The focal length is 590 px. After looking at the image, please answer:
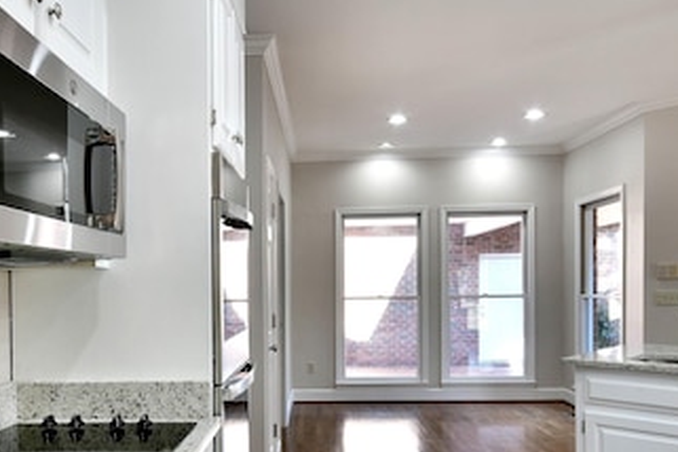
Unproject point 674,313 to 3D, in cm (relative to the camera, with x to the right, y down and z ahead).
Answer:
(253, 69, 464)

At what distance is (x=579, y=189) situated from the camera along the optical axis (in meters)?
6.02

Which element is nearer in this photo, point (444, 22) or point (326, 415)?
point (444, 22)

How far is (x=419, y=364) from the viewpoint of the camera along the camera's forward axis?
6206 mm

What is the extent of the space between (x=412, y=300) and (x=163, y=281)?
15.7 ft

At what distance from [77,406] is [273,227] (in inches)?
95.1

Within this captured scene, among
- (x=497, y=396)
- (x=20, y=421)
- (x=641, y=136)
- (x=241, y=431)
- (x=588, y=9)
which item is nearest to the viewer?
(x=20, y=421)

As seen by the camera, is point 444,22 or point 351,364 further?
point 351,364

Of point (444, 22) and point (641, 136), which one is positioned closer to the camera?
point (444, 22)

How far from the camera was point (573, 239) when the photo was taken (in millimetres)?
6097

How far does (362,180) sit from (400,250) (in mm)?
844

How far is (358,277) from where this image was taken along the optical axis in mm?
6339

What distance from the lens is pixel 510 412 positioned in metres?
5.69

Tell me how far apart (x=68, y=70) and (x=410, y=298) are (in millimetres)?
5261

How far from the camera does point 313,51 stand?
12.2ft

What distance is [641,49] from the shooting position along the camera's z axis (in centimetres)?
388

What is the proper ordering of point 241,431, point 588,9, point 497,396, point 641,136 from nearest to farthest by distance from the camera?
point 241,431
point 588,9
point 641,136
point 497,396

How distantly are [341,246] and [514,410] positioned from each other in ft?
7.81

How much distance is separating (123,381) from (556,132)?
5.14 meters

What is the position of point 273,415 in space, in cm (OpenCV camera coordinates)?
(-41, 118, 357)

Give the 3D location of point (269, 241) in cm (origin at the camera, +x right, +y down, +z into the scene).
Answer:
(-44, 11, 366)

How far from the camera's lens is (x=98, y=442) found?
144 cm

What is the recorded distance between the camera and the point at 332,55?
3.81m
